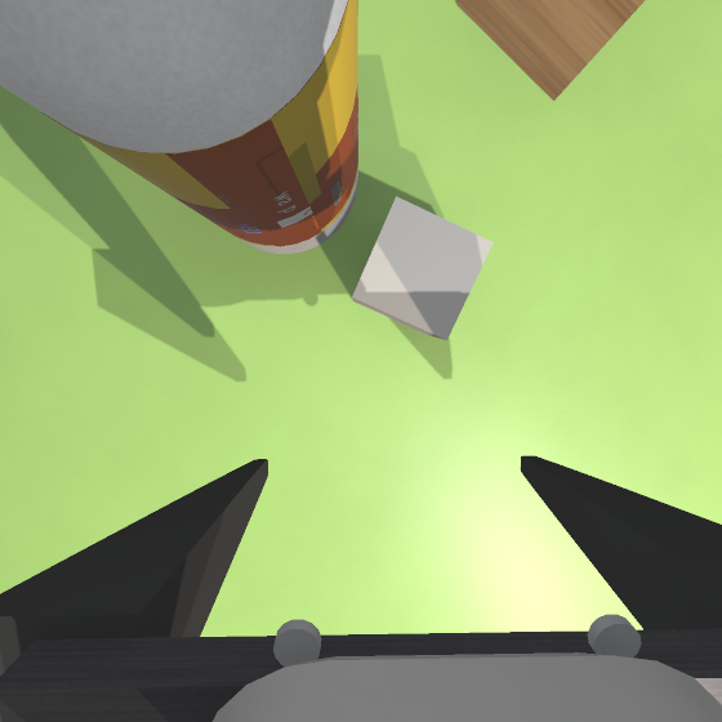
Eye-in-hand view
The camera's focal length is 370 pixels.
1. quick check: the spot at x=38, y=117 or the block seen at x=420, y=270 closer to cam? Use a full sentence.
Depth-wise, of the spot at x=38, y=117 and the block seen at x=420, y=270, the nearer is the block seen at x=420, y=270.
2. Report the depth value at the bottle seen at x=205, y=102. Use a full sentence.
The camera sees the bottle seen at x=205, y=102 at a depth of 4.3 centimeters.
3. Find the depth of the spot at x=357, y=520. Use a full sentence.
The picture puts the spot at x=357, y=520 at a depth of 14.9 centimeters.
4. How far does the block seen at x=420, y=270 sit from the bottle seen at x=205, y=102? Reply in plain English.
Straight-line distance, the bottle seen at x=205, y=102 to the block seen at x=420, y=270: 7.3 centimeters.
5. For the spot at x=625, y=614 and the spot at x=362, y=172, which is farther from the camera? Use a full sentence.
Comparing the spot at x=625, y=614 with the spot at x=362, y=172, the object at greater depth is the spot at x=625, y=614.
